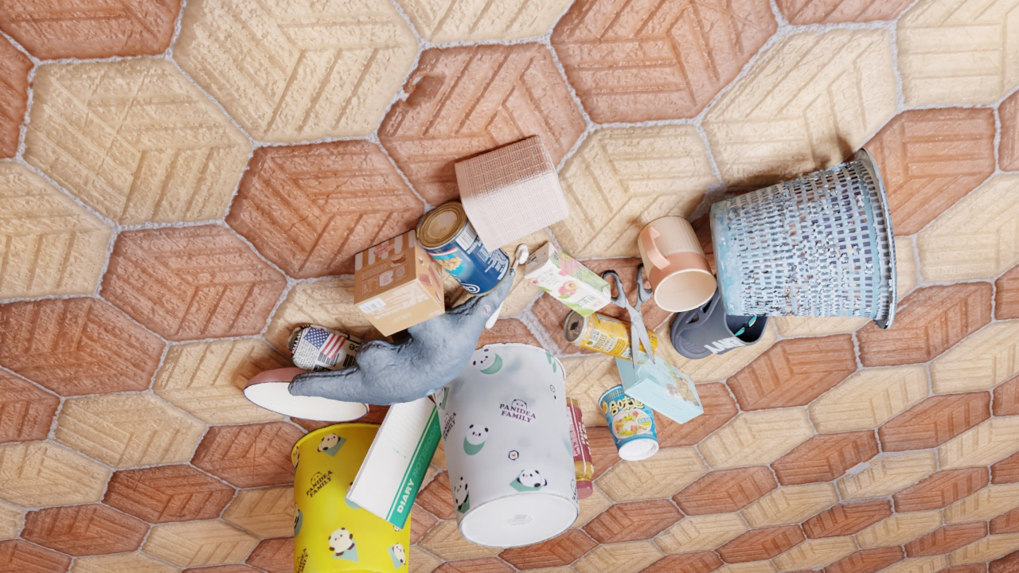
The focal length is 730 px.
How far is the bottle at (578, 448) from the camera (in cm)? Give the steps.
Edge pixels: (574, 399), (587, 497)
Actual size ≈ 17.1 cm
Size in pixels = √((587 − 574)² + (497 − 399)²) = 99 px
Depth = focal length × actual size / size in pixels = 730 × 17.1 / 99 = 126.1 cm
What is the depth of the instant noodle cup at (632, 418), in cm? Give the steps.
Edge pixels: (617, 385), (645, 458)
Actual size ≈ 14.0 cm
Size in pixels = √((645 − 617)² + (458 − 385)²) = 78 px
Depth = focal length × actual size / size in pixels = 730 × 14.0 / 78 = 131.0 cm
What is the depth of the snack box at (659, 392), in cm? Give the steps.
Edge pixels: (615, 359), (703, 408)
Actual size ≈ 17.1 cm
Size in pixels = √((703 − 615)² + (408 − 359)²) = 101 px
Depth = focal length × actual size / size in pixels = 730 × 17.1 / 101 = 123.6 cm
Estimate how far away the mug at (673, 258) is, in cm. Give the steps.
Edge pixels: (655, 219), (693, 309)
Actual size ≈ 13.1 cm
Size in pixels = √((693 − 655)² + (309 − 219)²) = 98 px
Depth = focal length × actual size / size in pixels = 730 × 13.1 / 98 = 97.6 cm
